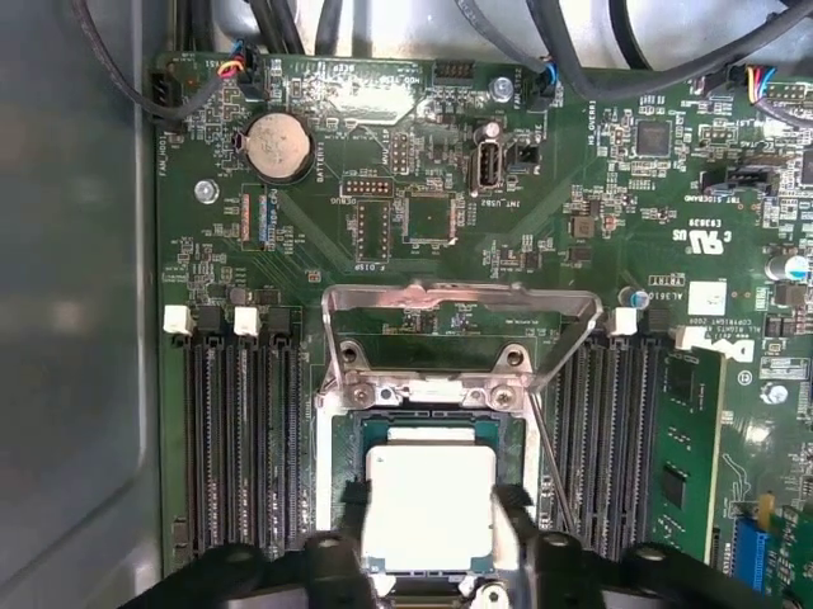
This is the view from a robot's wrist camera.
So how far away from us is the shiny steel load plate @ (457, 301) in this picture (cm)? It's 17.1 cm away.
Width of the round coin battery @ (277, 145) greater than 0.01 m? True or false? True
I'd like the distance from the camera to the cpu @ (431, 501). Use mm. 166 mm or so.
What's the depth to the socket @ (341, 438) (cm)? It's roughly 17.0 cm from the lens.
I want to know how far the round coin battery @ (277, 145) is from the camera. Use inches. Around 6.2 in.
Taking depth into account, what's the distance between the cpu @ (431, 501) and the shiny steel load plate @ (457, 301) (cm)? 6.7 cm or so.
